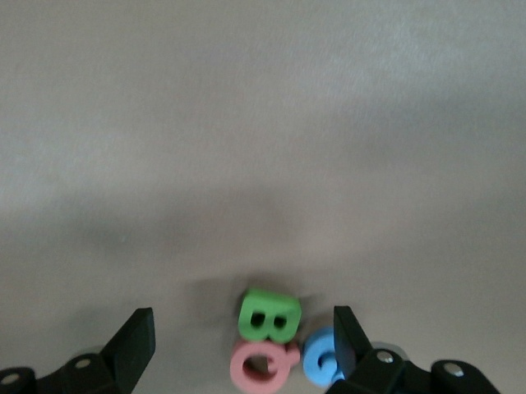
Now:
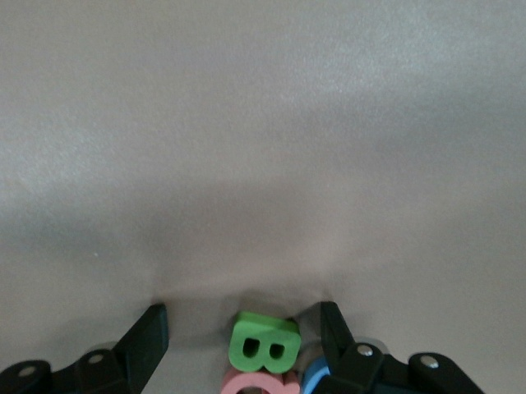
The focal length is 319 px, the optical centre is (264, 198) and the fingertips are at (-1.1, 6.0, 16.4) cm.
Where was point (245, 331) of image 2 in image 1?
[253, 305]
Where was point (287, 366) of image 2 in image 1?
[289, 336]
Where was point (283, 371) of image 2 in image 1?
[286, 341]
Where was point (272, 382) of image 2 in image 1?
[276, 351]
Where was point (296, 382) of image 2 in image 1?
[297, 350]
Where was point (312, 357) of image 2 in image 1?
[312, 329]
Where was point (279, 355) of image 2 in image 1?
[282, 326]
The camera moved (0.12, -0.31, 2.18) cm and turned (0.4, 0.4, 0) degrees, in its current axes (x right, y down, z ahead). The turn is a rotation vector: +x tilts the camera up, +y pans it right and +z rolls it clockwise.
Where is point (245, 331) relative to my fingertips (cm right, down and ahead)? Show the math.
Same point in image 1: (253, 305)
Lens distortion: small
Corrected for the turn = (253, 305) rotated by (-0.4, -0.4, 0) degrees = (251, 308)
Shift in y = 308 - 331 = -23 px
Pixels from centre = 308 - 198 = 110 px
Depth = (focal length * move down - pixels from centre * move ahead) / shift = (319 * (-0.31) - 110 * 2.18) / (-23) = (-98.89 - 239.8) / (-23) = -338.69 / (-23) = 14.7 cm
Right of the camera = (x - centre x) * depth / focal length = (245 - 264) * 14.7 / 319 = -0.9 cm
Down from the camera = (y - centre y) * depth / focal length = (331 - 198) * 14.7 / 319 = 6.1 cm
Offset = (right, down, depth) - fingertips = (-0.9, 6.1, 14.7) - (-1.1, 6.0, 16.4) = (0.2, 0.1, -1.7) cm
Between the fingers? yes
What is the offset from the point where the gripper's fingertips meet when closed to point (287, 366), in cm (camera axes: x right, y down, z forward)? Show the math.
Same point in image 1: (289, 336)
Lens distortion: small
Corrected for the turn = (289, 336) rotated by (-0.4, -0.4, 0) degrees = (287, 339)
Shift in y = 339 - 366 = -27 px
Pixels from centre = 339 - 198 = 141 px
Depth = (focal length * move down - pixels from centre * move ahead) / shift = (319 * (-0.31) - 141 * 2.18) / (-27) = (-98.89 - 307.38) / (-27) = -406.27 / (-27) = 15.0 cm
Right of the camera = (x - centre x) * depth / focal length = (287 - 264) * 15.0 / 319 = 1.1 cm
Down from the camera = (y - centre y) * depth / focal length = (366 - 198) * 15.0 / 319 = 7.9 cm
Offset = (right, down, depth) - fingertips = (1.1, 7.9, 15.0) - (-1.1, 6.0, 16.4) = (2.2, 1.9, -1.4) cm
Between the fingers? no
